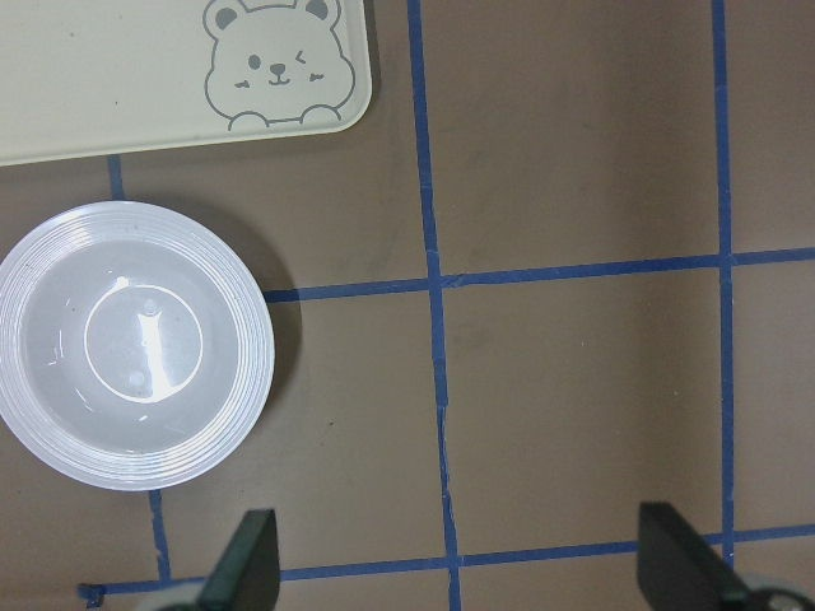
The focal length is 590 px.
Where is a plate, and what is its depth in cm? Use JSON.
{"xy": [136, 337], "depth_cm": 47.3}
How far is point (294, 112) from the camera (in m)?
0.460
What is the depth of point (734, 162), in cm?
47.3
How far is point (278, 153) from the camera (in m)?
0.464
